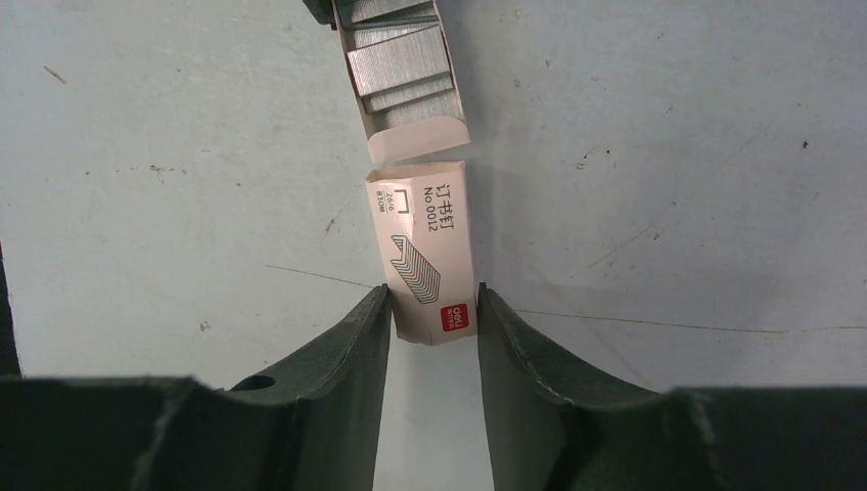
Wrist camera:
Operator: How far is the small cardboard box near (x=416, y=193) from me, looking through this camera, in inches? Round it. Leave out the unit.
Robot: 5
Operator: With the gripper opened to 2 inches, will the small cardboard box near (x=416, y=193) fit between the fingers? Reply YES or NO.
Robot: YES.
